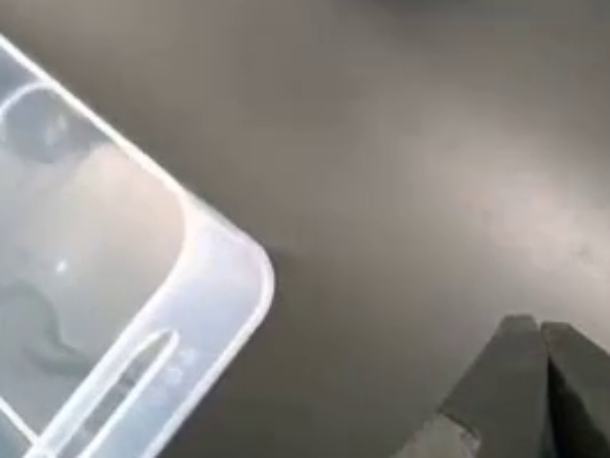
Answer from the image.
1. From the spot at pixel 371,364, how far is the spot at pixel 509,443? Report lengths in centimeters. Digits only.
23.5
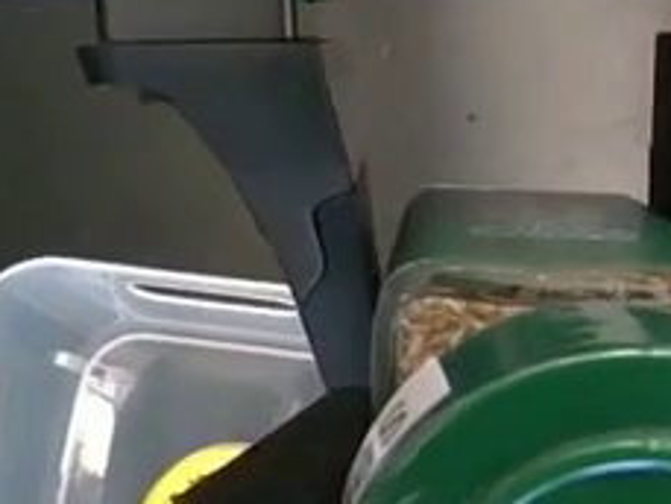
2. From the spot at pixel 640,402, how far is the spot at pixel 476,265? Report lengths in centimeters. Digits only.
3.9
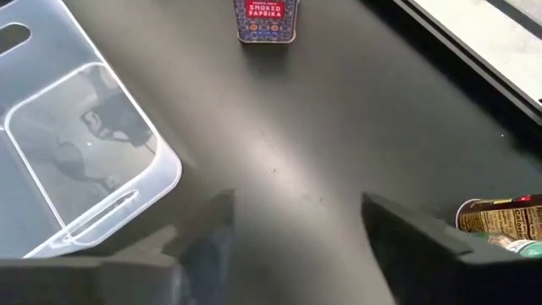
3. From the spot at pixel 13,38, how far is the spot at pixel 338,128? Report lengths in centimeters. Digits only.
32.2
